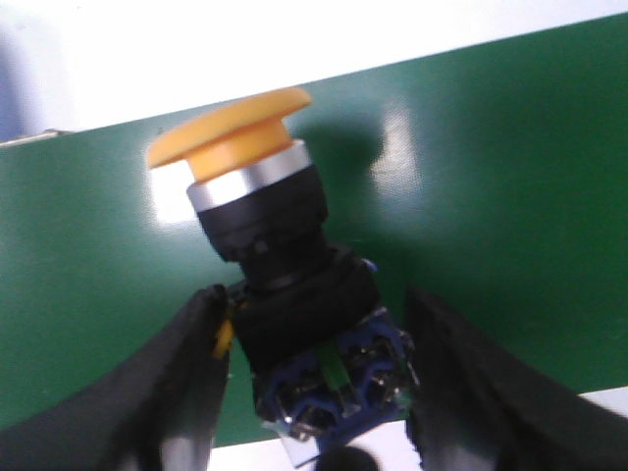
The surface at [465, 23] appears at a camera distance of 0.252 meters.
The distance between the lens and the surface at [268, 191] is 0.103 meters.
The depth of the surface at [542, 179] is 0.199 meters.
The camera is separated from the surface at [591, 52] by 0.192 meters.
